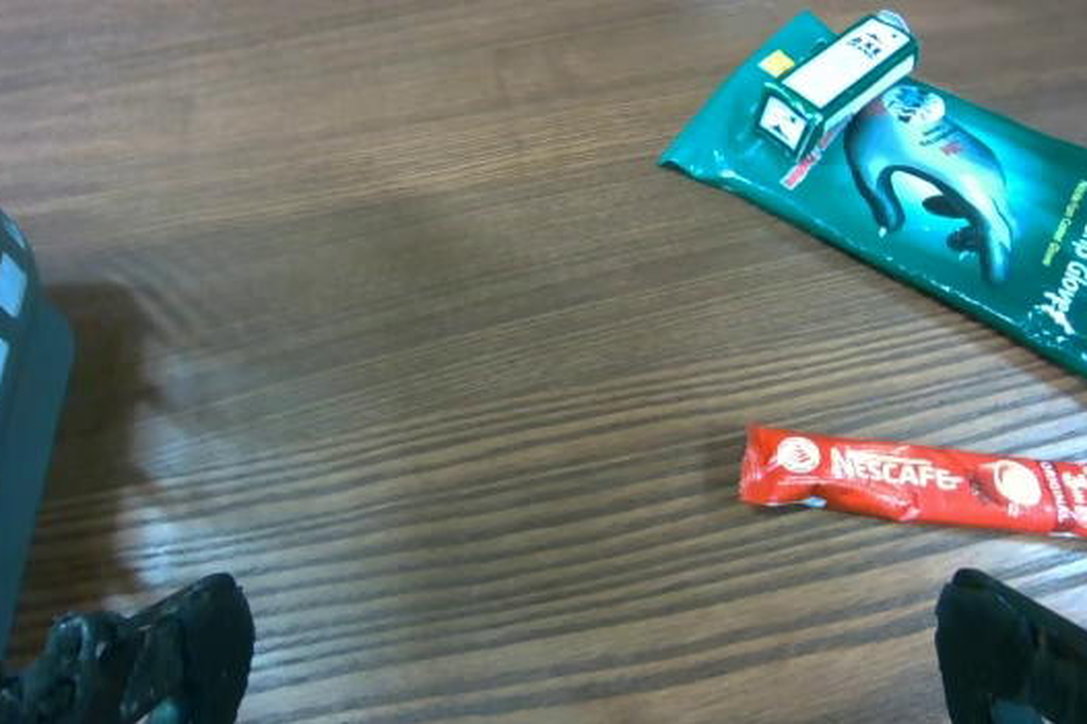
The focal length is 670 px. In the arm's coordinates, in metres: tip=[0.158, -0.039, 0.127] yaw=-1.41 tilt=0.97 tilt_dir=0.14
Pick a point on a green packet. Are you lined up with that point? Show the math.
Green packet: pixel (1009, 229)
Where the gripper would land if it went straight down: (584, 686)
Gap right in the image: about 0.191 m
Gap up in the image: about 0.189 m
Image right, in the arm's axes = (cos(yaw), sin(yaw)) = (cos(-1.41), sin(-1.41)) = (0.160, -0.987)
Image up, in the arm's axes = (-sin(yaw), cos(yaw)) = (0.987, 0.160)
Move = gap right * image right + gap up * image up = 0.191 * (0.160, -0.987) + 0.189 * (0.987, 0.160) = (0.217, -0.158) m
Target = tip + move = (0.158, -0.039) + (0.217, -0.158) = (0.375, -0.197) m
Length of the move = sqrt(0.217^2 + (-0.158)^2) = 0.268 m
Lined up (within 0.02 m)? 0.268 >= 0.02, so no
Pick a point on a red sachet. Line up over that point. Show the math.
Red sachet: pixel (947, 479)
Where the gripper would land if it went straight down: (584, 686)
Gap right in the image: about 0.133 m
Gap up in the image: about 0.070 m
Image right, in the arm's axes = (cos(yaw), sin(yaw)) = (cos(-1.41), sin(-1.41)) = (0.160, -0.987)
Image up, in the arm's axes = (-sin(yaw), cos(yaw)) = (0.987, 0.160)
Move = gap right * image right + gap up * image up = 0.133 * (0.160, -0.987) + 0.070 * (0.987, 0.160) = (0.090, -0.120) m
Target = tip + move = (0.158, -0.039) + (0.090, -0.120) = (0.248, -0.159) m
Length of the move = sqrt(0.090^2 + (-0.120)^2) = 0.150 m
Lined up to begin with (within 0.02 m)? 0.150 >= 0.02, so no
